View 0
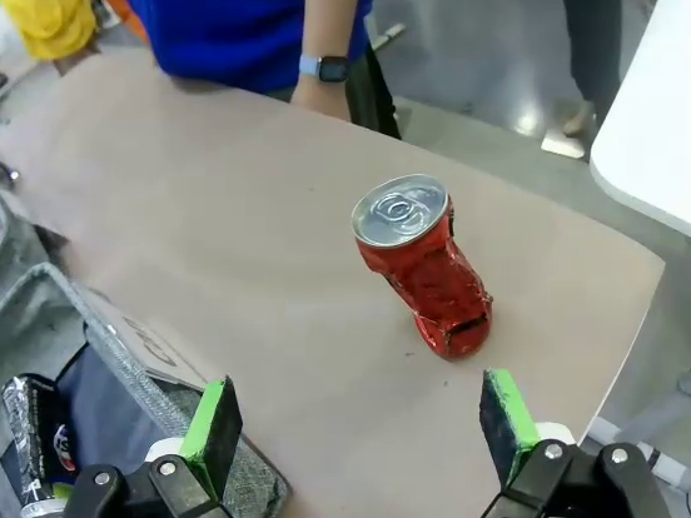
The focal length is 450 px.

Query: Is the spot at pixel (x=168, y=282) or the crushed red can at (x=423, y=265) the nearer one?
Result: the crushed red can at (x=423, y=265)
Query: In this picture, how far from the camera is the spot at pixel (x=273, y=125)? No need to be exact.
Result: 50 cm
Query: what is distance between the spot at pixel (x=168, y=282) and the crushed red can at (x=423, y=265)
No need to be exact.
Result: 26 cm
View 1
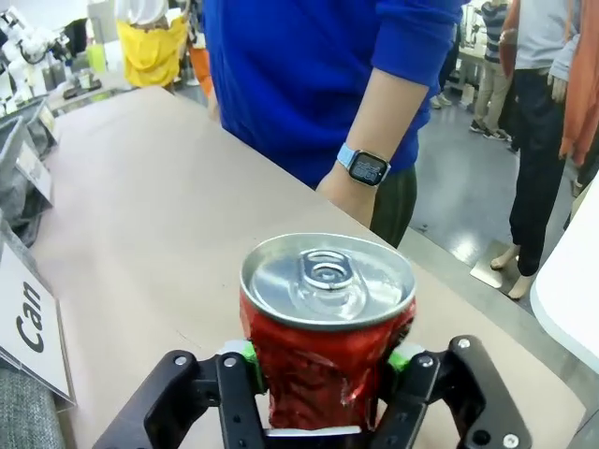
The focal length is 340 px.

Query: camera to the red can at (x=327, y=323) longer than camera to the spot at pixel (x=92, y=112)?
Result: no
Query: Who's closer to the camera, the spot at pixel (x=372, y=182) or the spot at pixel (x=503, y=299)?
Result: the spot at pixel (x=372, y=182)
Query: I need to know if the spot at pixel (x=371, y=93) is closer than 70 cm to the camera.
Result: yes
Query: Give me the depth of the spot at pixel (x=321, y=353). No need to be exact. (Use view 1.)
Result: 9 cm
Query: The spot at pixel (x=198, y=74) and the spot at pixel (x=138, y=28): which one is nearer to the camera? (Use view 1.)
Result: the spot at pixel (x=138, y=28)
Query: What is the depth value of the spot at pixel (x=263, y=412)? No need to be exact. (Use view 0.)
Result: 30 cm
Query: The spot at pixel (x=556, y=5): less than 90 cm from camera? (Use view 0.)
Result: no
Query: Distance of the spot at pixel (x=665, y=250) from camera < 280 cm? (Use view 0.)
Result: yes
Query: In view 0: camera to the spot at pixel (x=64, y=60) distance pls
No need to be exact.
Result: 186 cm
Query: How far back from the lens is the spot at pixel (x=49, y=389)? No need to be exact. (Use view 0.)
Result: 31 cm
